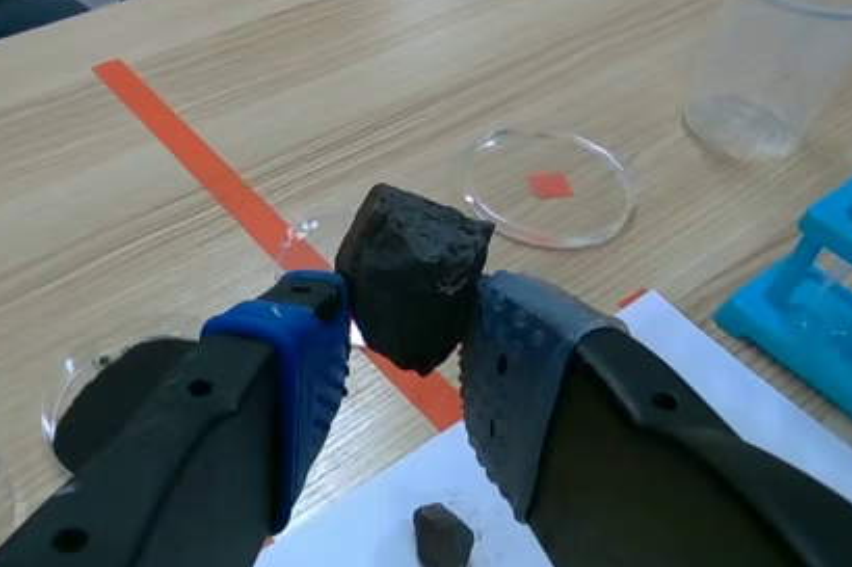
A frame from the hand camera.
Let's figure out how wide the mineral near 412,277 is.
1) 8 mm 2) 4 mm 3) 15 mm 4) 28 mm
-> 4) 28 mm
Depth estimate for the mineral near 412,277, please.
1) 140 mm 2) 92 mm
-> 1) 140 mm
